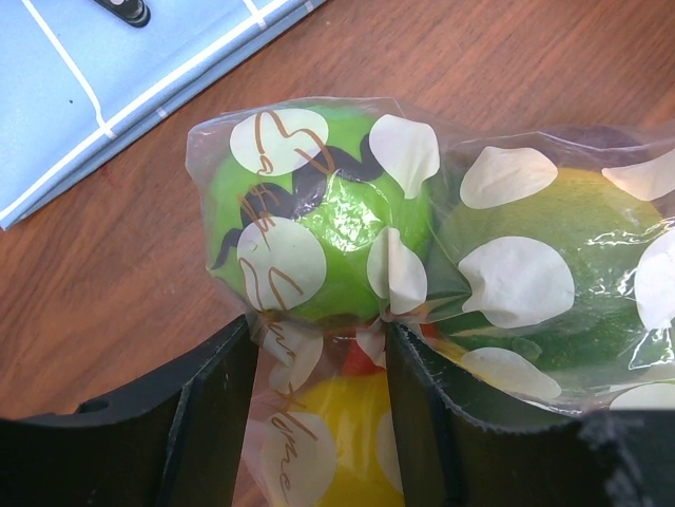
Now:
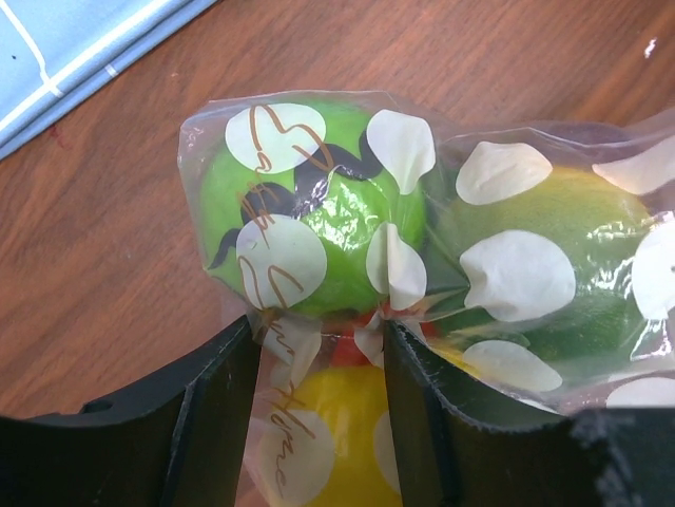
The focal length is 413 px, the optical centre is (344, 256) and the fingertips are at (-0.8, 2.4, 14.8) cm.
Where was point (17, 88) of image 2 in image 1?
[73, 130]
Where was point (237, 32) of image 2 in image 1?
[284, 74]
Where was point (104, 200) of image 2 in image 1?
[151, 236]
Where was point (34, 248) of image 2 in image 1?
[82, 283]
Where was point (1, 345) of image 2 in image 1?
[47, 378]
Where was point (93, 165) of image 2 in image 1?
[141, 203]
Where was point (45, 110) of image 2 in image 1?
[99, 151]
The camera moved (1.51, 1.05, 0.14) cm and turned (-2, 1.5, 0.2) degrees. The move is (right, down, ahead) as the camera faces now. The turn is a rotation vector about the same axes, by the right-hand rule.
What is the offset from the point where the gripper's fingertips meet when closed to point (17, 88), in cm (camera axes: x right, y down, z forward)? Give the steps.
Same point in image 1: (73, 130)
Lens distortion: small
With the camera's turn undone = (73, 130) rotated by (2, -1.5, -0.2) degrees = (54, 113)
Parallax in x = 54 - 17 = 37 px
Pixels from centre = 54 - 344 = -290 px
Depth = (focal length * move right - pixels from centre * move ahead) / parallax = (413 * 1.51 - (-290) * 0.14) / 37 = (623.63 - (-40.6)) / 37 = 664.23 / 37 = 18.0 cm
Right of the camera ≈ -14.5 cm
Down from the camera ≈ -7.5 cm
From the fingertips = (right, down, depth) - fingertips = (-14.5, -7.5, 18.0) - (-0.8, 2.4, 14.8) = (-13.7, -9.9, 3.2) cm
Between the fingers? no
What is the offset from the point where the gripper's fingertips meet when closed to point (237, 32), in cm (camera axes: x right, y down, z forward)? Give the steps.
Same point in image 1: (284, 74)
Lens distortion: small
With the camera's turn undone = (284, 74) rotated by (2, -1.5, -0.2) degrees = (271, 56)
Parallax in x = 271 - 237 = 34 px
Pixels from centre = 271 - 344 = -73 px
Depth = (focal length * move right - pixels from centre * move ahead) / parallax = (413 * 1.51 - (-73) * 0.14) / 34 = (623.63 - (-10.22)) / 34 = 633.85 / 34 = 18.6 cm
Right of the camera = (x - centre x) * depth / focal length = (237 - 344) * 18.6 / 413 = -4.8 cm
Down from the camera = (y - centre y) * depth / focal length = (32 - 256) * 18.6 / 413 = -10.1 cm
From the fingertips = (right, down, depth) - fingertips = (-4.8, -10.1, 18.6) - (-0.8, 2.4, 14.8) = (-4.0, -12.5, 3.8) cm
Between the fingers? no
